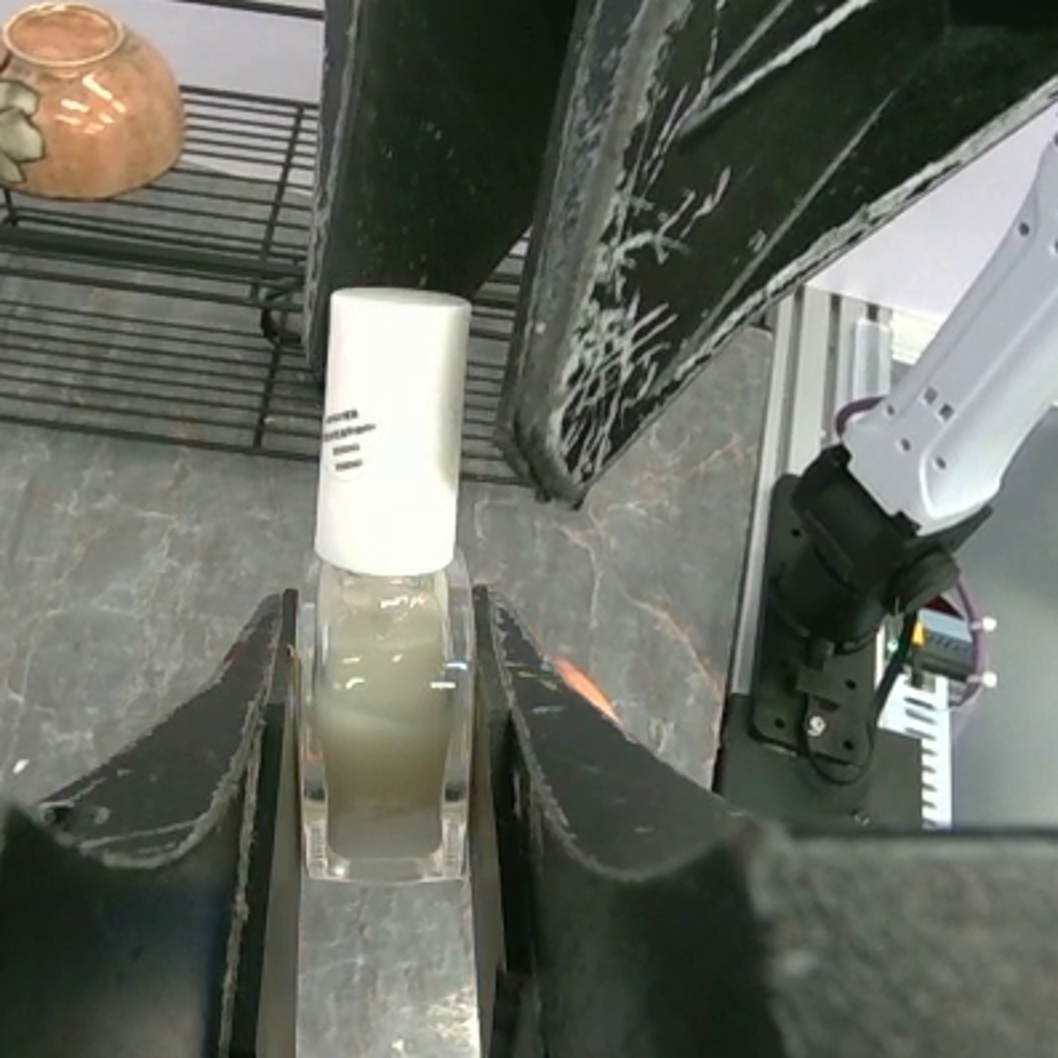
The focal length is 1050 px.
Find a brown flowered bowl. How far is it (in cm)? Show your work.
Position in the image: (67, 102)
Edge pixels: (71, 3), (71, 198)
Apparent size = 198 - 3 = 195 px
Actual size: about 11.2 cm
Distance from the camera = focal length * actual size / apparent size = 1050 * 11.2 / 195 = 60.3 cm
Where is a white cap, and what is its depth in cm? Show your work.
Position in the image: (395, 342)
Edge pixels: (382, 575), (401, 290)
Apparent size = sqrt((401 - 382)^2 + (575 - 290)^2) = 286 px
Actual size: about 3.1 cm
Distance from the camera = focal length * actual size / apparent size = 1050 * 3.1 / 286 = 11.4 cm
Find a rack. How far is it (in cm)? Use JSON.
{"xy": [134, 315], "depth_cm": 73.7}
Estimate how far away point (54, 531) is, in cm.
62.8
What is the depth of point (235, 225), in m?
0.808
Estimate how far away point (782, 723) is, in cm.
59.5
